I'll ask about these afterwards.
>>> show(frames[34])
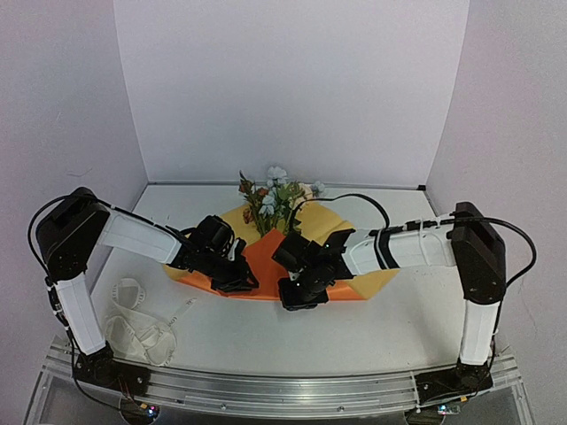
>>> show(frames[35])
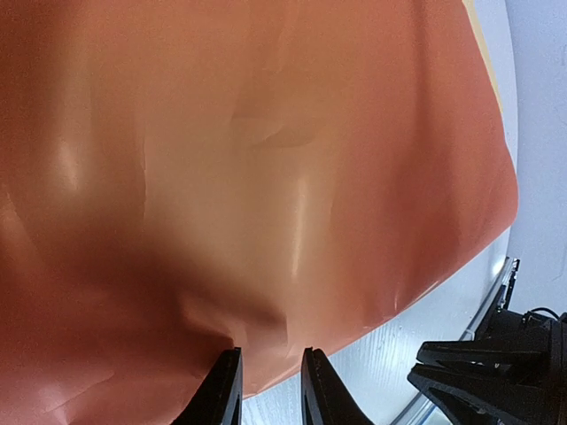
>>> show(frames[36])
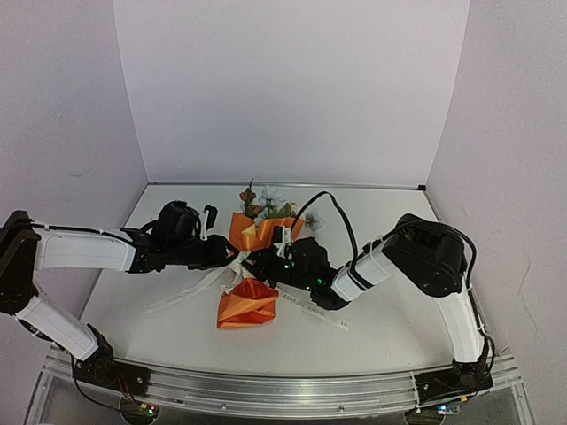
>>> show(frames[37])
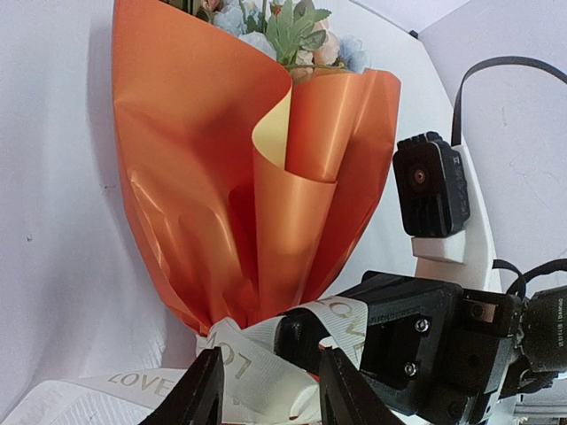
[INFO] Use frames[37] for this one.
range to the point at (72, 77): 18 cm
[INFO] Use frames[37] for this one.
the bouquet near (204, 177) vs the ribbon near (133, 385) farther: the bouquet
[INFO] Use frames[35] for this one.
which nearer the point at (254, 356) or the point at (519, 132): the point at (254, 356)
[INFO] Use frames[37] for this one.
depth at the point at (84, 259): 16 cm
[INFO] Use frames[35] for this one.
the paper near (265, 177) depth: 10 cm
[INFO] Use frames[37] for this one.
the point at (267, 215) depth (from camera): 13 cm
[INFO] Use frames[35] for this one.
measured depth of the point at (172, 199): 8 cm
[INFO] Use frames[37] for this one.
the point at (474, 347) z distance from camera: 11 cm
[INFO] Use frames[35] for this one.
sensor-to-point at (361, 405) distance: 19 cm
